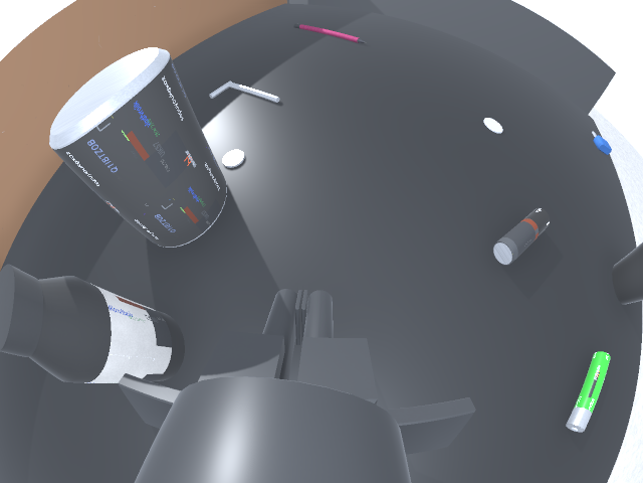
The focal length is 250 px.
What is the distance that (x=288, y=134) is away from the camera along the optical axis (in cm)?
19.9

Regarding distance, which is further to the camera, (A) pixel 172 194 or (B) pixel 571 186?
(B) pixel 571 186

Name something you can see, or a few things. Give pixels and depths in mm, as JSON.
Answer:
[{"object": "pen", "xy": [329, 32], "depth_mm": 298}, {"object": "battery", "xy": [520, 236], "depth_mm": 137}, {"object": "bottle", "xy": [85, 330], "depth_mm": 59}, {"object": "can", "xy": [143, 149], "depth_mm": 86}, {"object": "hex key", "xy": [244, 90], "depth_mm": 228}, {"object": "coin", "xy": [233, 158], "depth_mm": 186}]

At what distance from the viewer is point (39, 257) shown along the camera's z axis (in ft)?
0.500

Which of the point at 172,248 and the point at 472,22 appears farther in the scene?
the point at 472,22

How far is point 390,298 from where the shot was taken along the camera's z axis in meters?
0.141

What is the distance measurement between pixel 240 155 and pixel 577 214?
0.332 metres

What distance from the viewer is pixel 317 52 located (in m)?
0.272

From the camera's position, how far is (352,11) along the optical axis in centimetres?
38.2

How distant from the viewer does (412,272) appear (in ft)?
0.484

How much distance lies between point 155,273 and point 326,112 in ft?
0.634

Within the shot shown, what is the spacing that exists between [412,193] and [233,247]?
0.128 metres

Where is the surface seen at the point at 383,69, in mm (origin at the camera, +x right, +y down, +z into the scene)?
(74, -206, 251)

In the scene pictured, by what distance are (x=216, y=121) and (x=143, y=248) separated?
136mm

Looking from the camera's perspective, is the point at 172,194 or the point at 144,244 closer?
the point at 172,194

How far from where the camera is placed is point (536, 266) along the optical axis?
146mm

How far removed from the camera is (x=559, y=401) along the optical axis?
100mm

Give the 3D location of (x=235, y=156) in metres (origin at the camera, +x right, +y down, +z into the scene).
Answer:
(-0.068, -0.067, 0.187)
